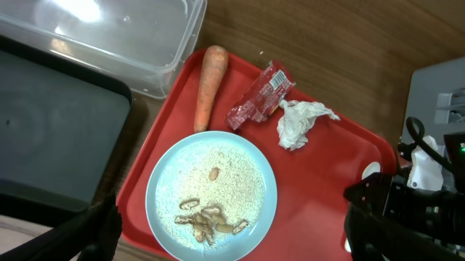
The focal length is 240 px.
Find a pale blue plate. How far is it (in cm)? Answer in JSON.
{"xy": [243, 242], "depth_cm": 34.0}
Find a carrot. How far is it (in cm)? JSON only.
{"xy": [215, 59], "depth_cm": 33.0}
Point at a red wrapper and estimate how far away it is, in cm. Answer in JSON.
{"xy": [257, 104], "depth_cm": 35.4}
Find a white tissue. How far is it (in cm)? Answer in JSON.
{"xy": [302, 112], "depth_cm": 36.6}
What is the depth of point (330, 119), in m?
0.413
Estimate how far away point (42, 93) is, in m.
0.304
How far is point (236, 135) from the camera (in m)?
0.342
